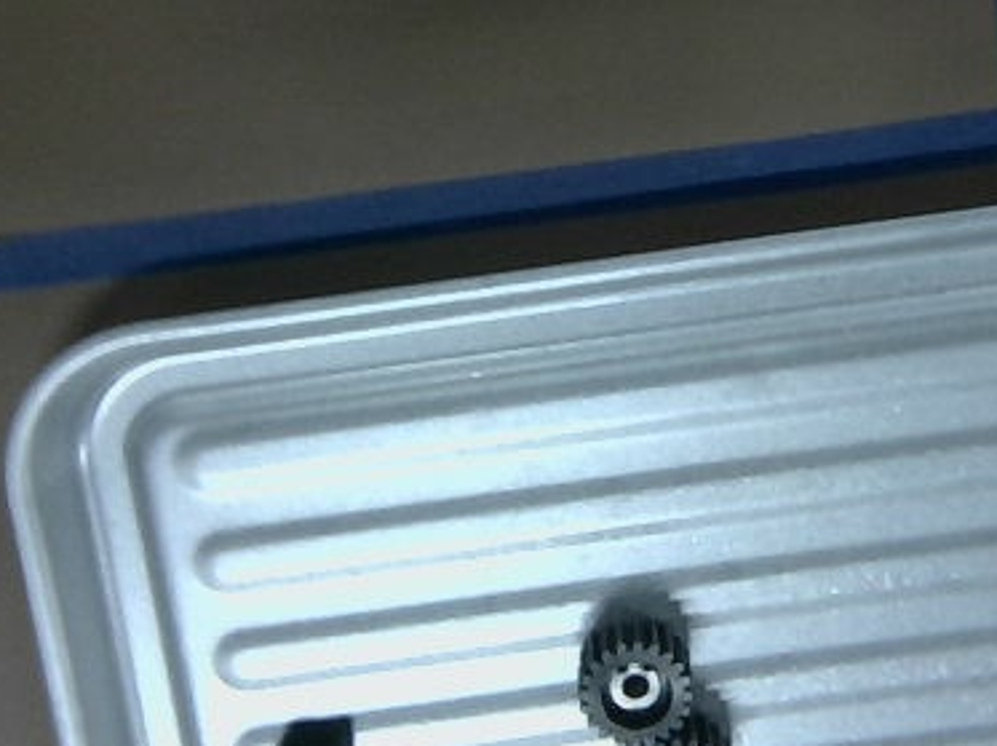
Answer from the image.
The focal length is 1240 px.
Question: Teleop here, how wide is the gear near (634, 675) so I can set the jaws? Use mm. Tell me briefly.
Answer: The real width of the gear near (634, 675) is roughly 20 millimeters.

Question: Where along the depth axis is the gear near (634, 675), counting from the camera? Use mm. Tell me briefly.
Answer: From where the picture was taken, the gear near (634, 675) is about 235 millimeters away.

